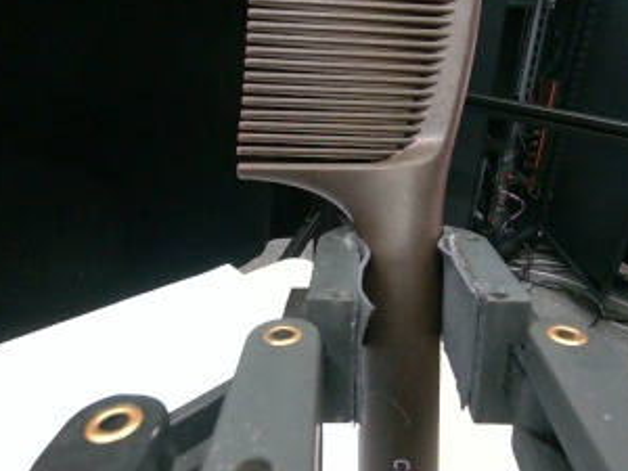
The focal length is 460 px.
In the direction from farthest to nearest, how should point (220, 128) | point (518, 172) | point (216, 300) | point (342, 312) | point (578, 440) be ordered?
point (518, 172), point (220, 128), point (216, 300), point (342, 312), point (578, 440)

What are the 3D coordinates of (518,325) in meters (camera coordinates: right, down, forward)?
(0.033, 0.015, 0.070)

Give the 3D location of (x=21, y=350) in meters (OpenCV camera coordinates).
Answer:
(-0.232, 0.093, 0.389)

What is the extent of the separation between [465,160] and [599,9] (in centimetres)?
67.4

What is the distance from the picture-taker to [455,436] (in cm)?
30.2

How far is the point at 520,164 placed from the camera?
1763 millimetres

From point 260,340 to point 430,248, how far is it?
43mm

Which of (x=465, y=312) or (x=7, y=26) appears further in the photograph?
(x=7, y=26)

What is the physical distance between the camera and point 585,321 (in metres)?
1.45

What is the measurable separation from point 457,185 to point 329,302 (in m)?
1.58

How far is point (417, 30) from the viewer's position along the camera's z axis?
0.09 m

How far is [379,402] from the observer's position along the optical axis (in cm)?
9.7

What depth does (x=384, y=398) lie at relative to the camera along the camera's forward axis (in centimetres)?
9.7

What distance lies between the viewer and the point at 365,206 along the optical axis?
9.4 centimetres

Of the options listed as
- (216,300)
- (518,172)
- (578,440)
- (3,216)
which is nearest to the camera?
(578,440)

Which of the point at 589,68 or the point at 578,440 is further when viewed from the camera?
the point at 589,68

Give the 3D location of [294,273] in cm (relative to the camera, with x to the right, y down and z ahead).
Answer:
(-2.1, 4.3, 52.1)

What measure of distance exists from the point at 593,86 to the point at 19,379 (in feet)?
5.60

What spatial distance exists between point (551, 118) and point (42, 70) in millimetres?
844

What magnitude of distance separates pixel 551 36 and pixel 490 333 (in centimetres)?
188.7

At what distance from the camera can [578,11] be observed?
149.3cm

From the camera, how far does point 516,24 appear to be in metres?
1.55

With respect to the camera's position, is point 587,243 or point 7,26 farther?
point 587,243
